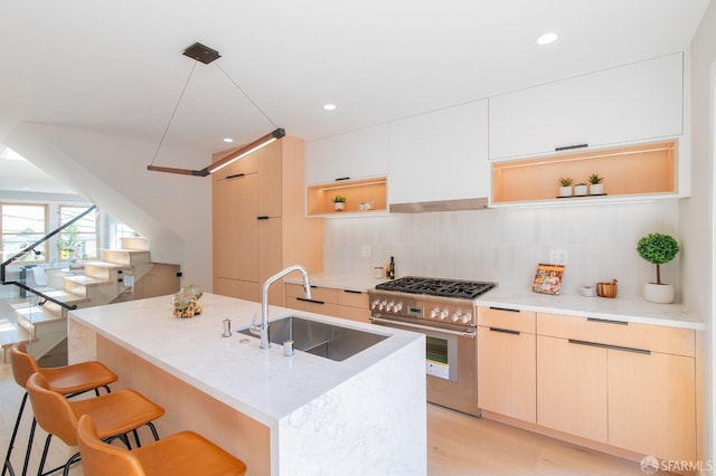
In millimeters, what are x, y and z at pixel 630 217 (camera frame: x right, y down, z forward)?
(1915, -145, 2449)

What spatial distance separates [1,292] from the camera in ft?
12.4

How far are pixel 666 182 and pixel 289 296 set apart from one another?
327 centimetres

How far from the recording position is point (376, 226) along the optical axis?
3.72 meters

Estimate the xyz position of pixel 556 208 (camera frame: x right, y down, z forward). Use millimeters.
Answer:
(1552, -232, 2723)

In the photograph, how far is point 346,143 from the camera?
358 centimetres

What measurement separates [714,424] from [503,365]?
1022 mm

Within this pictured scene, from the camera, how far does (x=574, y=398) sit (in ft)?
7.10

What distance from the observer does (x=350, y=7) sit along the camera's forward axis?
1.67 meters

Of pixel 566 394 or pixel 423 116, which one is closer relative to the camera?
pixel 566 394

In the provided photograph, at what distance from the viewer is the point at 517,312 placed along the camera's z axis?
2.36 meters

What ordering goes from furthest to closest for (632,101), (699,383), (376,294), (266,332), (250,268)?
(250,268), (376,294), (632,101), (699,383), (266,332)

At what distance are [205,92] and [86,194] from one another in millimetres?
2906

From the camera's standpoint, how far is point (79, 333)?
7.63ft

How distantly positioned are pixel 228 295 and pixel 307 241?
1.28 metres

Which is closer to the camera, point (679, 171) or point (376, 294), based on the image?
point (679, 171)

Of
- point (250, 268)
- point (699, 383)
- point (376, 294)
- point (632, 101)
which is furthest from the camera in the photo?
point (250, 268)

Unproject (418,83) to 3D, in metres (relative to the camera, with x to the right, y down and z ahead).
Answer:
(0.44, -1.11, 2.49)

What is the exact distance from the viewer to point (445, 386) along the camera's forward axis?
2668mm

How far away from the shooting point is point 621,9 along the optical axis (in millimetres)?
1694

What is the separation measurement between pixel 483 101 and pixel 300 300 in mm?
2483

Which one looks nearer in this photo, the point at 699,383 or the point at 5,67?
the point at 699,383

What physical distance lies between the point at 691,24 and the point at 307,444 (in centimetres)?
267
